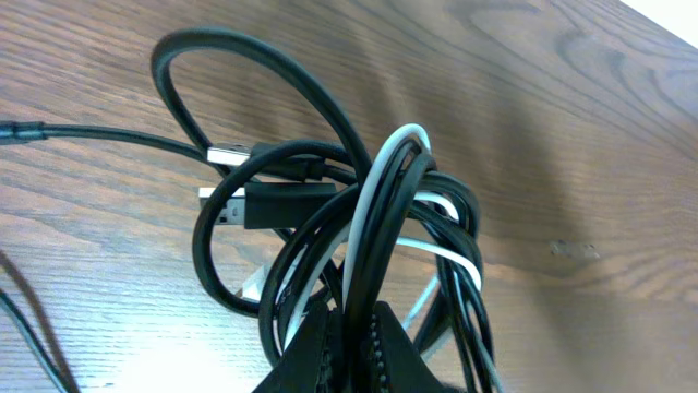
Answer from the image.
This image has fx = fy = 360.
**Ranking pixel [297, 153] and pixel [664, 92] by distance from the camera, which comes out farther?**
Pixel [664, 92].

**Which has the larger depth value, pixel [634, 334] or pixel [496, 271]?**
Pixel [634, 334].

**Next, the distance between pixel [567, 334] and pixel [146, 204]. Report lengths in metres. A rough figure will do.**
0.42 m.

